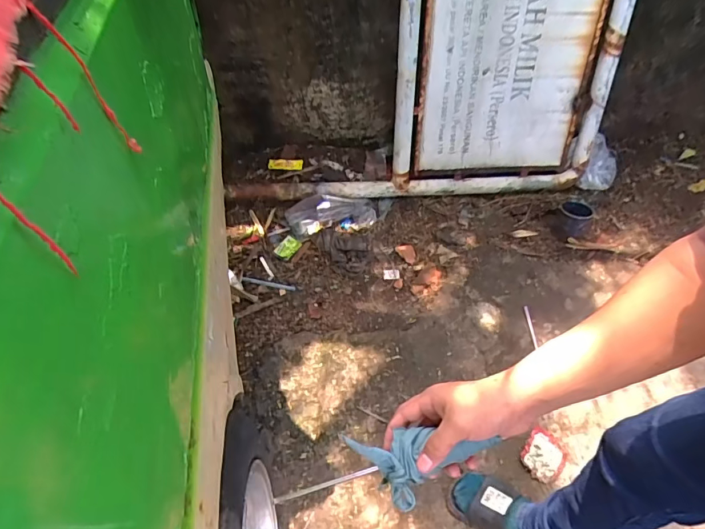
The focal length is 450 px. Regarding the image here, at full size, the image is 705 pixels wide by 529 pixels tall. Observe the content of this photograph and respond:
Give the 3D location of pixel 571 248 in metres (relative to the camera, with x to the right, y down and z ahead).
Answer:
(0.683, -0.051, 1.410)

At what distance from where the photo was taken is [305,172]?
1590mm

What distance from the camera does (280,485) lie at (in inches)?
39.51

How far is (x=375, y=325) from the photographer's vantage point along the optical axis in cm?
127.1

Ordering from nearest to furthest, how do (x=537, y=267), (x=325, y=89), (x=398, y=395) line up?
(x=398, y=395) → (x=537, y=267) → (x=325, y=89)

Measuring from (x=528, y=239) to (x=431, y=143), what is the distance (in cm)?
43.5

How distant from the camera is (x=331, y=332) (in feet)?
4.08

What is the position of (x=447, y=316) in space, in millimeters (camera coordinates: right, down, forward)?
(267, 145, 1268)

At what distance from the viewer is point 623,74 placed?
1.53 metres

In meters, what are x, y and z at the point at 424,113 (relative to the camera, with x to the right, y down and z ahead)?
(0.223, -0.466, 1.394)

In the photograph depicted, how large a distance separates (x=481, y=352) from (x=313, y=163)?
87.2 cm

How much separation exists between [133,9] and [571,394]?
58.7cm

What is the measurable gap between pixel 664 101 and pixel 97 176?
75.10 inches

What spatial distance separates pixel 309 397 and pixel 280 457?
0.15m

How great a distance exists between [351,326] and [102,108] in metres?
0.97

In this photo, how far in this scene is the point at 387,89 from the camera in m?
1.54

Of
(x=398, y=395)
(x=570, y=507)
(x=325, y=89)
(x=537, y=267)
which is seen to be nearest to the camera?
(x=570, y=507)

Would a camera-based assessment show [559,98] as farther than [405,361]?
Yes

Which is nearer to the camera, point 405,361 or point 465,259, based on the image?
point 405,361

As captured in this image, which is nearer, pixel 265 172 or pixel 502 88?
pixel 502 88

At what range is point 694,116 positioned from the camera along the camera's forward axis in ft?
5.45

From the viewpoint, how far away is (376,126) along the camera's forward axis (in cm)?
162.4

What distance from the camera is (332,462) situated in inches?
40.75
